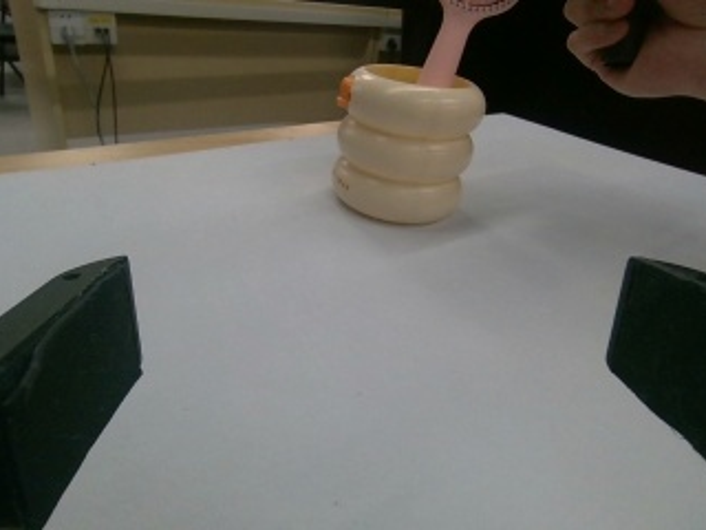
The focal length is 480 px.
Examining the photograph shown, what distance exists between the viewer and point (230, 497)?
0.163 metres

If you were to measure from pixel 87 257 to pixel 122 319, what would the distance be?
22.5 cm

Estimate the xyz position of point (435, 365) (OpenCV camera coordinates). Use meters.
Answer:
(0.040, 0.049, 0.238)

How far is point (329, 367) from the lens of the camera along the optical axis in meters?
0.226

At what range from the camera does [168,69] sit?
1.476m

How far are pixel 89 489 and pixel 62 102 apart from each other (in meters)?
1.516

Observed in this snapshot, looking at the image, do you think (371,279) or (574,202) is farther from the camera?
(574,202)

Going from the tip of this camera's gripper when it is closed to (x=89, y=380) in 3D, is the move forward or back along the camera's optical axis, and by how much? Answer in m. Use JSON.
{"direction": "back", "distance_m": 0.041}

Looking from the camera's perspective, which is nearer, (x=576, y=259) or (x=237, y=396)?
(x=237, y=396)

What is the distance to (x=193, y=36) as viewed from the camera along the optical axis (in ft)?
4.834

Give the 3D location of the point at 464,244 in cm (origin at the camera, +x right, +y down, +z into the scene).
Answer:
(8.0, -1.5, 35.5)

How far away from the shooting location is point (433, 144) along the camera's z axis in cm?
33.3

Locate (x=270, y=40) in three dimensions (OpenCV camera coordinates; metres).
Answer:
(-0.287, -0.772, 1.630)

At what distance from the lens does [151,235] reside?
12.03 inches

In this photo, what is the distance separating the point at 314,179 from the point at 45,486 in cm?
37.6

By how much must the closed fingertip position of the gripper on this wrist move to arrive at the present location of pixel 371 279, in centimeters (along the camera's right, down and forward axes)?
(0.8, 0.7, 18.4)

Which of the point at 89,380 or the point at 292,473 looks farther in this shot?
the point at 292,473

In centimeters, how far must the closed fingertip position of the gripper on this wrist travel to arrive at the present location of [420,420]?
11.7

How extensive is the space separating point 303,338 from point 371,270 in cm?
8.1

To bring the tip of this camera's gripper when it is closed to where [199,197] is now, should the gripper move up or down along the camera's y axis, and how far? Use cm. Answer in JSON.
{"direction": "up", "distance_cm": 5.4}

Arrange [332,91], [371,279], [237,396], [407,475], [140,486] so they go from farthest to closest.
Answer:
[332,91]
[371,279]
[237,396]
[407,475]
[140,486]

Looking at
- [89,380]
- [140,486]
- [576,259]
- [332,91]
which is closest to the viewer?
[89,380]

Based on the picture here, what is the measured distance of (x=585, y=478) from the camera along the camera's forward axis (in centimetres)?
19.4

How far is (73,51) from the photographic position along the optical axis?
1301 millimetres

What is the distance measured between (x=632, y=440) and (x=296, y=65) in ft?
5.742

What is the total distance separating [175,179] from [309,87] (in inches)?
61.01

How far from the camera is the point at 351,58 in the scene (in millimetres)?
1865
